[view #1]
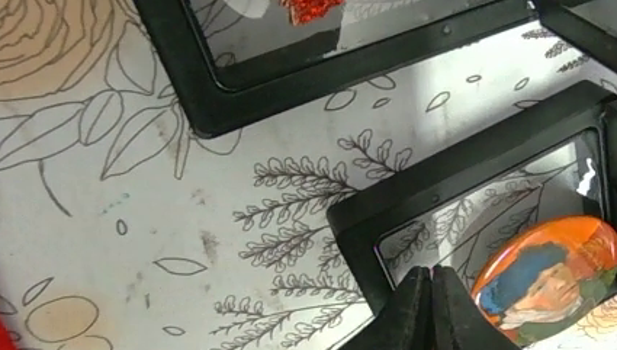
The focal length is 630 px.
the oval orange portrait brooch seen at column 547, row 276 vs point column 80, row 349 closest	Point column 80, row 349.
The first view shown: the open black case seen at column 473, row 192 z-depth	0.142 m.
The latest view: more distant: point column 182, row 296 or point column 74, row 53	Point column 182, row 296.
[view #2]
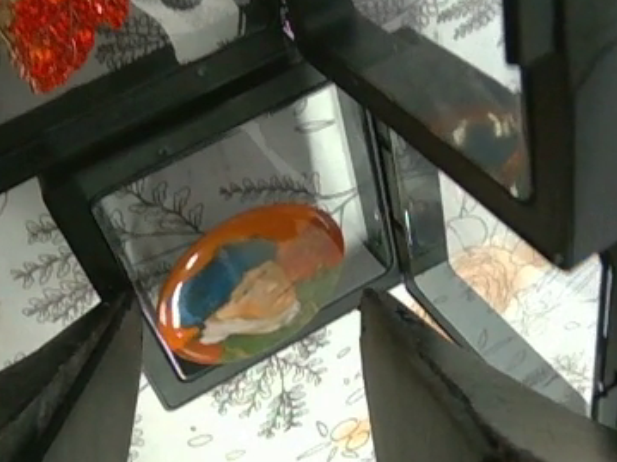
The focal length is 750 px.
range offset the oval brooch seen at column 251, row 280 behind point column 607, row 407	0.037 m.
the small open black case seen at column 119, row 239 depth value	0.150 m.
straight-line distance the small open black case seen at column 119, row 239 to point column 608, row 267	0.093 m.
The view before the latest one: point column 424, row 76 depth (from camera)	0.126 m.
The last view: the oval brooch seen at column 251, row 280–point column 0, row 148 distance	0.056 m.
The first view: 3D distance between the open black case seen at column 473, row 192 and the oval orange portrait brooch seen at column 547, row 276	0.039 m.
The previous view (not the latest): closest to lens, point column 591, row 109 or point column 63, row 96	Point column 63, row 96.
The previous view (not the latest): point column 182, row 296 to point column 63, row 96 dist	0.049 m.
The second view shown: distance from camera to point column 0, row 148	0.120 m.
